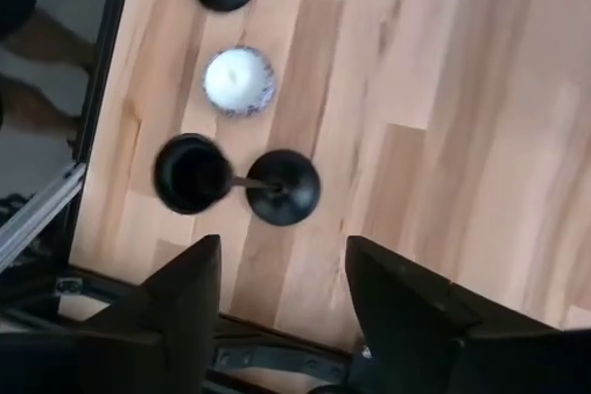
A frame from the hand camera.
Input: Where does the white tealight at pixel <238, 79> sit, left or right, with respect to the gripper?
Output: Left.
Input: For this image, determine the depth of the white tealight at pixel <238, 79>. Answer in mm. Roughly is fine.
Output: About 328 mm.
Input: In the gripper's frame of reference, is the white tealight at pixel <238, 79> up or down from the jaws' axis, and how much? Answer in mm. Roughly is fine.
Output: Up 25 mm.
